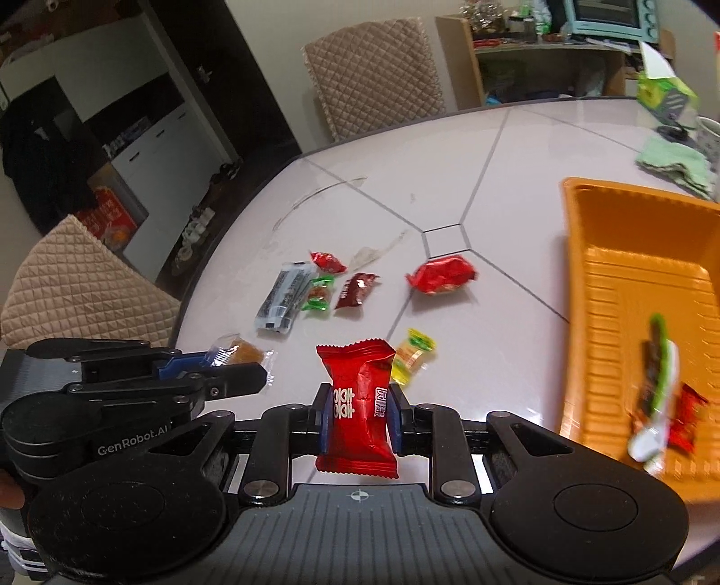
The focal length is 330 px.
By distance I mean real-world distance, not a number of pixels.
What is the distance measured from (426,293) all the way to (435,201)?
17.0 cm

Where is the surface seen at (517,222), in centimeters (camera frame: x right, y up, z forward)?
(17.7, 9.9, 33.8)

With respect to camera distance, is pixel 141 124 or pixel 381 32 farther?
pixel 141 124

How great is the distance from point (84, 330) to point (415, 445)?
953 millimetres

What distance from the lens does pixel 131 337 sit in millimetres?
809

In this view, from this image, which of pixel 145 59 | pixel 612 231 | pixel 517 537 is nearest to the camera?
pixel 517 537

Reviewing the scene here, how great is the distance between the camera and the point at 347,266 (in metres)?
0.383

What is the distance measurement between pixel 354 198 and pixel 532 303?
11.69 inches

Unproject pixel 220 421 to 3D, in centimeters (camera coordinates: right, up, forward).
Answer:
(-3.8, -3.0, 8.4)

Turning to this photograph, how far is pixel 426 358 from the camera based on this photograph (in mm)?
277

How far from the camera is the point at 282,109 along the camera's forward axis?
4.164 feet

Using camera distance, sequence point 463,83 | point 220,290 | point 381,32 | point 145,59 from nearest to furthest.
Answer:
point 220,290 → point 381,32 → point 463,83 → point 145,59

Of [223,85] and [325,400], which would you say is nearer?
[325,400]

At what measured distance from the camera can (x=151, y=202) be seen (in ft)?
6.401

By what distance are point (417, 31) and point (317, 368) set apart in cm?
114.1

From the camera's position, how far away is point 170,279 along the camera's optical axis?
1980 millimetres

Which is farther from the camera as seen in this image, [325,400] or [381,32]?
[381,32]

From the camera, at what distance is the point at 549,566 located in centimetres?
3.3

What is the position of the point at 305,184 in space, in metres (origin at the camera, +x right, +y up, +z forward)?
(-0.093, 0.220, 0.551)

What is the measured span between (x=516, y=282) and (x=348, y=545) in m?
0.300

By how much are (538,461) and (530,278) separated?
26.8cm

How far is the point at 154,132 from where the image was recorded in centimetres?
196.3

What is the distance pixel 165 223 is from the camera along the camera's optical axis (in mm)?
2085
